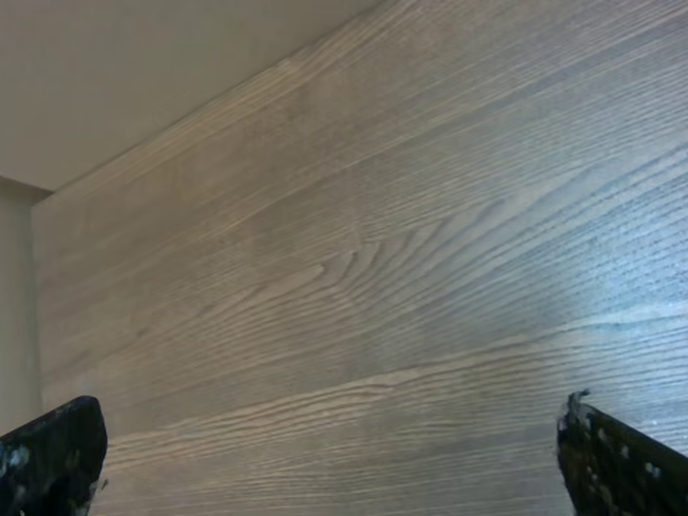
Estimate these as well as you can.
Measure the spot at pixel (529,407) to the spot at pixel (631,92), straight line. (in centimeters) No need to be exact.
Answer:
Roughly 27 cm
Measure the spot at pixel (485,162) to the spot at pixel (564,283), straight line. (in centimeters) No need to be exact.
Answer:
Roughly 13 cm
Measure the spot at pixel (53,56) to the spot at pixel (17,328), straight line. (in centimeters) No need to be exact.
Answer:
Roughly 40 cm
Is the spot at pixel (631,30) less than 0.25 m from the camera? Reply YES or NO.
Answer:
NO
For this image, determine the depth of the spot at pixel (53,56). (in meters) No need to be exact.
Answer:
Roughly 0.48 m
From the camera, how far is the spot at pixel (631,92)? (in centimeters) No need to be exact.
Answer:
Roughly 39 cm
